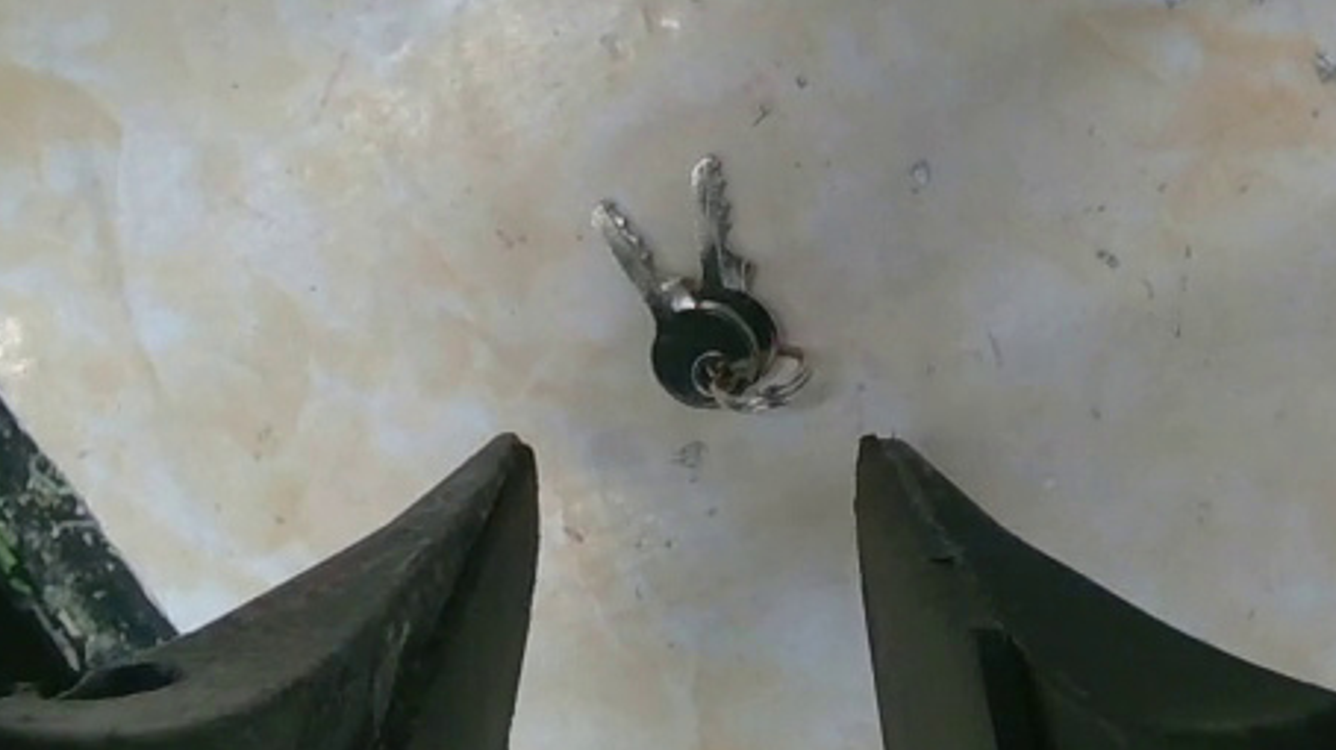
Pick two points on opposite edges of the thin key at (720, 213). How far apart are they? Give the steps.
True span: about 1.8 cm
Endpoints: (715, 156), (728, 288)
Apparent span = sqrt((728 - 715)^2 + (288 - 156)^2) = 133 px
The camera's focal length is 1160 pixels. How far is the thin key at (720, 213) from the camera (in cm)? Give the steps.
Distance from the camera = focal length * true span / apparent span = 1160 * 1.8 / 133 = 15.7 cm
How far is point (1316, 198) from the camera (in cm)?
15.5
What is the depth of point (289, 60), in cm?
15.4
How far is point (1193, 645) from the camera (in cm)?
8.2
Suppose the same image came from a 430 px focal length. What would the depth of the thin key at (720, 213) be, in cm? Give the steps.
Distance from the camera = focal length * true span / apparent span = 430 * 1.8 / 133 = 5.8 cm
